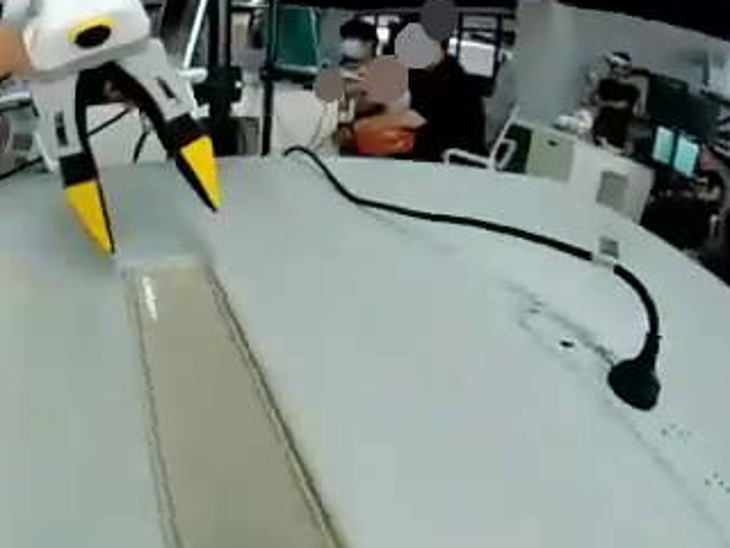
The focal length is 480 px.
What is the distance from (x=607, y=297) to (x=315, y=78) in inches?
61.31

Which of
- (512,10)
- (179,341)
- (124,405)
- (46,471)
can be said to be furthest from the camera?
(512,10)

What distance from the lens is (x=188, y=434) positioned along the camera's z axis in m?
0.169

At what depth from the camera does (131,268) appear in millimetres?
290

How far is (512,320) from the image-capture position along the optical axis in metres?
0.317

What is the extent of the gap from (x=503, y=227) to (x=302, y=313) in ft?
0.588

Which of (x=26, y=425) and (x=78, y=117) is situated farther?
(x=78, y=117)

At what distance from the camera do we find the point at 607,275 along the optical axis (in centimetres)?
46.9

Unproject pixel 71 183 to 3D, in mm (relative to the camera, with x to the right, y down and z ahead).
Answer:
(-171, -62, 251)

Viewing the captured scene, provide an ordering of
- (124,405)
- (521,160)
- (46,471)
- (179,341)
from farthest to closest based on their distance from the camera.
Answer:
(521,160), (179,341), (124,405), (46,471)

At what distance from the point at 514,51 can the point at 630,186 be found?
2447 millimetres

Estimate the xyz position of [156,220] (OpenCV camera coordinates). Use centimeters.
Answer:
(-17.1, -5.0, 37.8)

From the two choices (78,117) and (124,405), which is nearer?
(124,405)

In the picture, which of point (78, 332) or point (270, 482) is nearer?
point (270, 482)

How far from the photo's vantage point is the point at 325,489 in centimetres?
16.0

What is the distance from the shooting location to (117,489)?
138 mm

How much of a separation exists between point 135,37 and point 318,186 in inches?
12.06

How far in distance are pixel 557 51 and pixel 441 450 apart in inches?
217.30

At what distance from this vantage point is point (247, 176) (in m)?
0.537

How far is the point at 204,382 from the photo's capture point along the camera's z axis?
7.87 inches

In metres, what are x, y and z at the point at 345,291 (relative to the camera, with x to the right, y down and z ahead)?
(-0.012, 0.011, 0.308)

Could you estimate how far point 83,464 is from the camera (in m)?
0.143

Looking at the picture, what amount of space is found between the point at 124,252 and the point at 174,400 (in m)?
0.170
